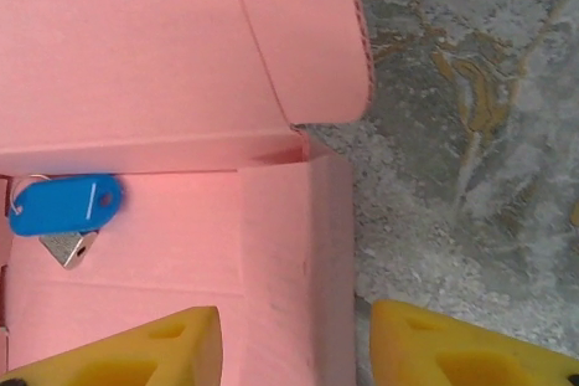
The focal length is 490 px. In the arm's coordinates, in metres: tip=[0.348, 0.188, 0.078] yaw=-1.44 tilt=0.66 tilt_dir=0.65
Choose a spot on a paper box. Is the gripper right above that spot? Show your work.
Paper box: pixel (133, 11)
Going straight down, the gripper lands at: (329, 304)
Gap right in the picture ≈ -0.033 m
Gap up in the picture ≈ 0.066 m
Picture right, in the arm's axes = (cos(yaw), sin(yaw)) = (cos(-1.44), sin(-1.44)) = (0.130, -0.991)
Picture up, in the arm's axes = (-sin(yaw), cos(yaw)) = (0.991, 0.130)
Move = gap right × picture right + gap up × picture up = -0.033 × (0.130, -0.991) + 0.066 × (0.991, 0.130) = (0.061, 0.041) m
New position = tip + move = (0.348, 0.188) + (0.061, 0.041) = (0.409, 0.229) m
Distance to move = √(0.061² + 0.041²) = 0.073 m
Lined up (within 0.02 m)? 0.073 ≥ 0.02, so no
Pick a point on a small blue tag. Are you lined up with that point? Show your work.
Small blue tag: pixel (75, 204)
Going straight down, the gripper lands at: (329, 304)
Gap right in the picture ≈ -0.106 m
Gap up in the picture ≈ 0.025 m
Picture right, in the arm's axes = (cos(yaw), sin(yaw)) = (cos(-1.44), sin(-1.44)) = (0.130, -0.991)
Picture up, in the arm's axes = (-sin(yaw), cos(yaw)) = (0.991, 0.130)
Move = gap right × picture right + gap up × picture up = -0.106 × (0.130, -0.991) + 0.025 × (0.991, 0.130) = (0.011, 0.108) m
New position = tip + move = (0.348, 0.188) + (0.011, 0.108) = (0.359, 0.296) m
Distance to move = √(0.011² + 0.108²) = 0.109 m
Lined up (within 0.02 m)? 0.109 ≥ 0.02, so no
